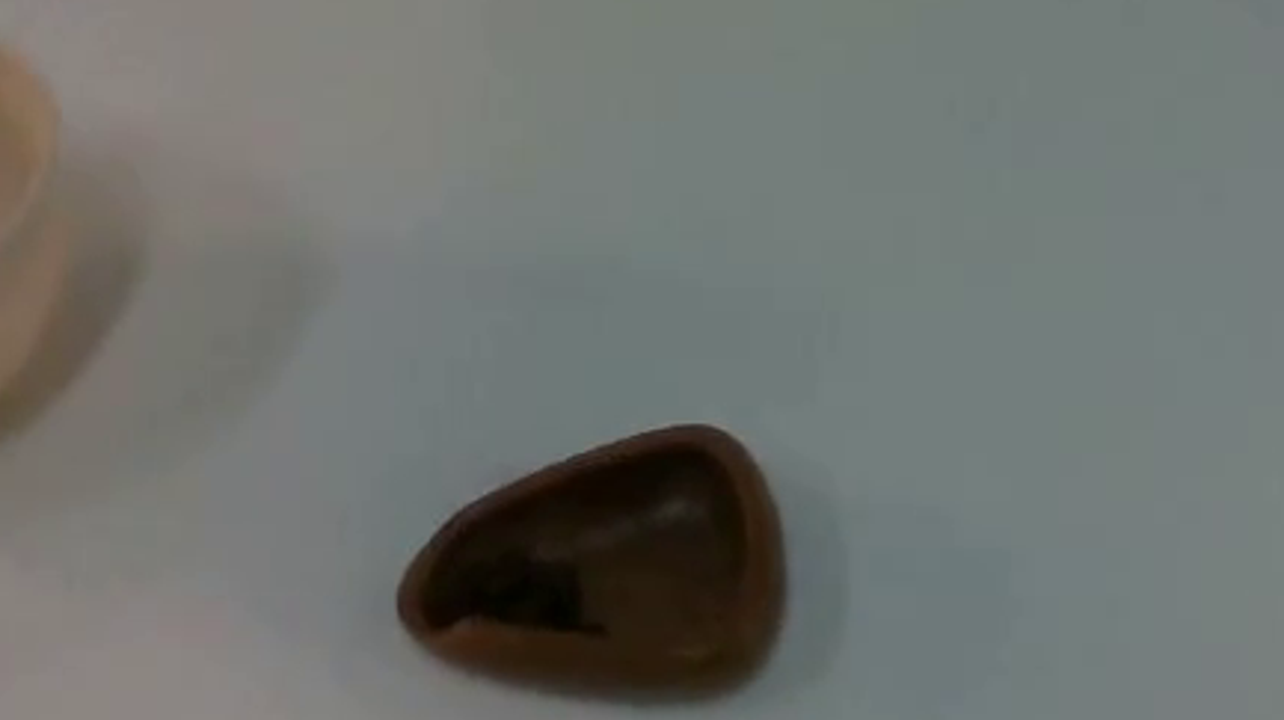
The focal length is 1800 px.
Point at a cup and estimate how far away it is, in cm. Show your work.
Location: (600, 561)
Endpoints: (413, 561), (784, 561)
Span in the image = 784 - 413 = 371 px
Physical span: about 9.4 cm
Depth = focal length * physical span / span in the image = 1800 * 9.4 / 371 = 45.6 cm
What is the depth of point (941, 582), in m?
0.466
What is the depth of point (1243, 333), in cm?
52.0
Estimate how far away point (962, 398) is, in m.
0.507
